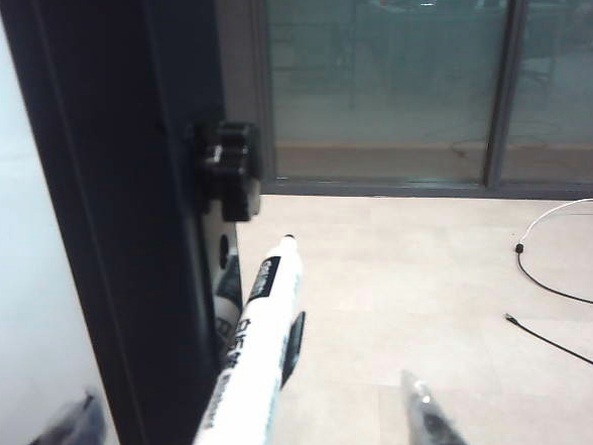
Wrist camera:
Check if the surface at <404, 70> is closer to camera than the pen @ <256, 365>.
no
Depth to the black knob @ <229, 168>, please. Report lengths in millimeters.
Close to 97 mm.
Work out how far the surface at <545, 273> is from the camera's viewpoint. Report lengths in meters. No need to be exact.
Looks like 1.64 m.
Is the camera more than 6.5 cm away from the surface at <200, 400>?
yes
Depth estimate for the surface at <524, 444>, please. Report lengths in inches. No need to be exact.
About 40 in.
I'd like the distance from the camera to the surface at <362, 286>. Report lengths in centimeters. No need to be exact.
Looks like 158 cm.
